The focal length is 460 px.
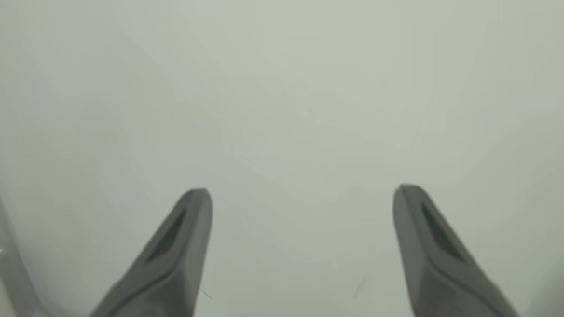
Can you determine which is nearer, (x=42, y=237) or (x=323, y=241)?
(x=323, y=241)

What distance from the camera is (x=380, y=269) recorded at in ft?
2.003

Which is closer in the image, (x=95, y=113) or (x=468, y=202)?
(x=468, y=202)

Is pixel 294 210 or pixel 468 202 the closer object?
pixel 468 202

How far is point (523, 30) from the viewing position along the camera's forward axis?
452mm

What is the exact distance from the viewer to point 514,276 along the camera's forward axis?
55.8cm

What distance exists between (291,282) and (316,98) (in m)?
0.277

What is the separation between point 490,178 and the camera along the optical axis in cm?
51.8

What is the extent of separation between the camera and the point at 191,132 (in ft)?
2.006

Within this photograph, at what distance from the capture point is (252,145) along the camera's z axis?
59.3 centimetres

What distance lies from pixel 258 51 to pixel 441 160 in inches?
9.52

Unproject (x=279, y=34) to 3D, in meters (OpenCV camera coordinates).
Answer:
(-0.003, -0.138, 0.526)

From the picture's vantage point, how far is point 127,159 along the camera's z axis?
66.1cm

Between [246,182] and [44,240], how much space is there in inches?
15.88

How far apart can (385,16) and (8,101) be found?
1.799 ft

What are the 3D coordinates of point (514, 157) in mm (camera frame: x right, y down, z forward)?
(250, -1, 501)

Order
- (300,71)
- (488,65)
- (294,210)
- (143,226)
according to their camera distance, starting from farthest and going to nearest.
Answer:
(143,226) → (294,210) → (300,71) → (488,65)

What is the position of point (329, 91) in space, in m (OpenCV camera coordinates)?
(0.055, -0.076, 0.534)

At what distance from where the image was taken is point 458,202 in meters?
0.540

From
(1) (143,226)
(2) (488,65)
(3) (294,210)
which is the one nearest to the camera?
(2) (488,65)

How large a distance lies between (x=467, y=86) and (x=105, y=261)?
60.3 cm

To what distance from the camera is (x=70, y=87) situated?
64.0 cm

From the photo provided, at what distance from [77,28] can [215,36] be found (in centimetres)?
19.3
